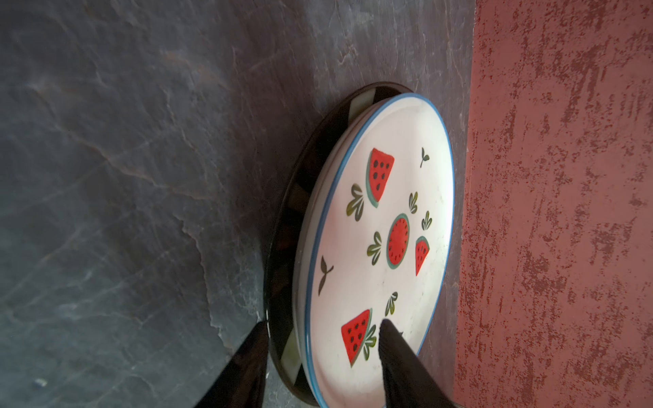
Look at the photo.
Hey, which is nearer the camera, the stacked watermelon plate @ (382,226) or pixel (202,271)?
pixel (202,271)
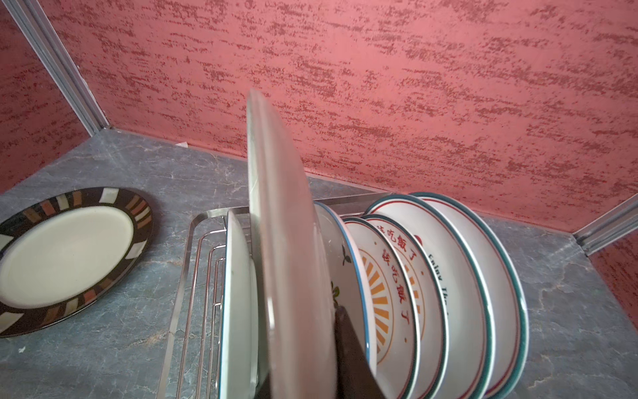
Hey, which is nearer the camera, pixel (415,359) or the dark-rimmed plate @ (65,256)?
pixel (415,359)
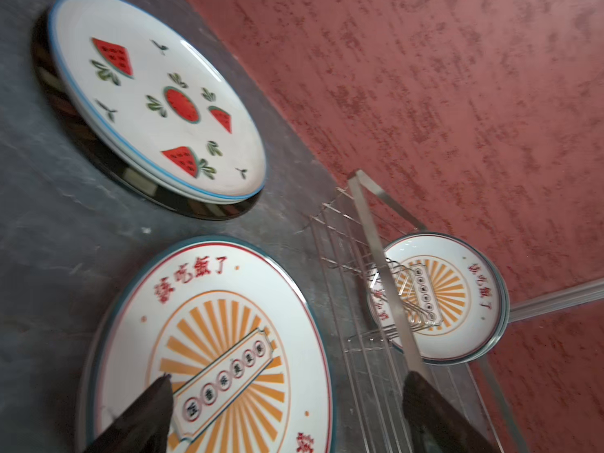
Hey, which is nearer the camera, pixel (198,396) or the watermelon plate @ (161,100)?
pixel (198,396)
